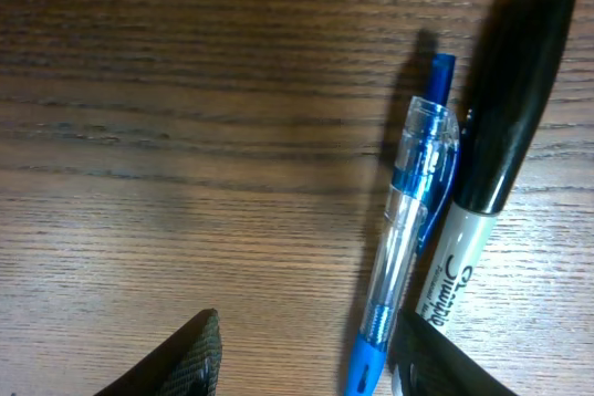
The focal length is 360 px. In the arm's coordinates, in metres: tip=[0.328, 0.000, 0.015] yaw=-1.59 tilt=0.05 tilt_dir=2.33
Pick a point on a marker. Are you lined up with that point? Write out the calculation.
Marker: pixel (518, 71)
Where the gripper would land: (312, 266)
Error right in the picture ≈ 0.045 m
Error up in the picture ≈ 0.063 m
Picture right, in the arm's axes = (cos(yaw), sin(yaw)) = (cos(-1.59), sin(-1.59)) = (-0.019, -1.000)
Picture up, in the arm's axes = (-sin(yaw), cos(yaw)) = (1.000, -0.019)
Move = error right × picture right + error up × picture up = 0.045 × (-0.019, -1.000) + 0.063 × (1.000, -0.019) = (0.062, -0.046) m
Target = tip + move = (0.328, 0.000) + (0.062, -0.046) = (0.390, -0.046) m
Length of the move = √(0.062² + (-0.046)²) = 0.077 m
Lined up (within 0.02 m)? 0.077 ≥ 0.02, so no
